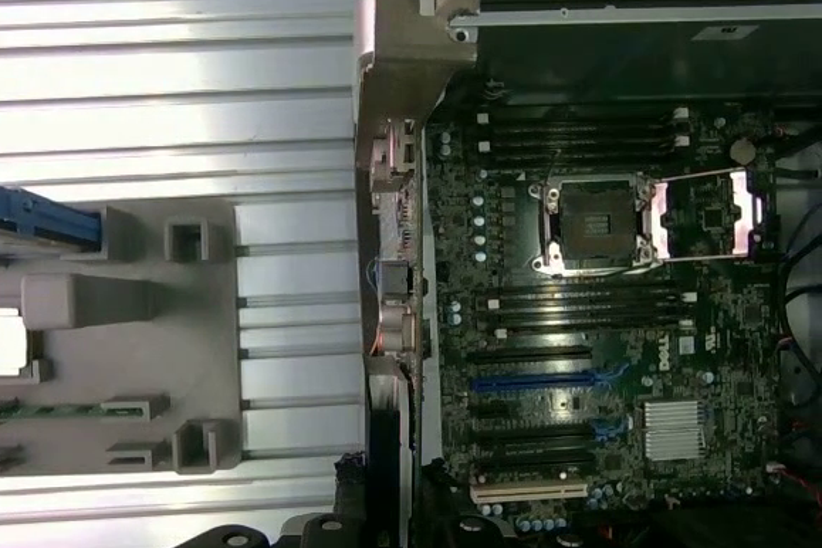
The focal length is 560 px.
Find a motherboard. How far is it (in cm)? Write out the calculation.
Pixel: (605, 234)
Endpoints: (599, 107), (610, 511)
Size in the image = √((610 − 599)² + (511 − 107)²) = 404 px
Physical size ≈ 30.8 cm
Depth = focal length × physical size / size in the image = 560 × 30.8 / 404 = 42.7 cm
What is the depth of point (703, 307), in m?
0.426
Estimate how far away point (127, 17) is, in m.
0.425
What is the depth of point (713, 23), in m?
0.283
